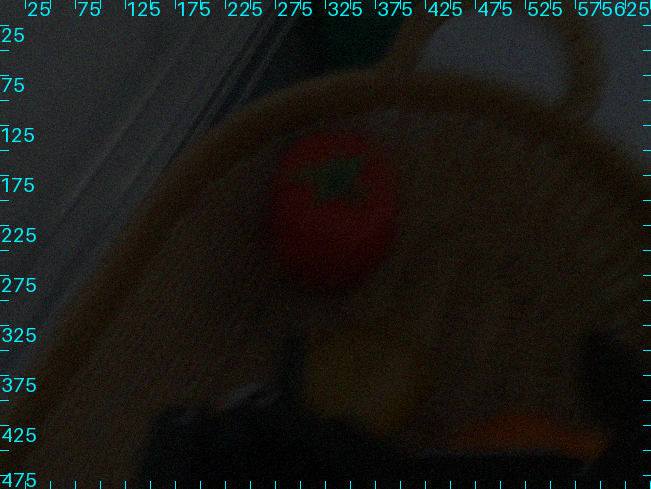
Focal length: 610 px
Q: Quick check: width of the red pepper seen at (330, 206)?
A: 6.2cm.
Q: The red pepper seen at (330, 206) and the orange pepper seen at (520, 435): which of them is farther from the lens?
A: The red pepper.
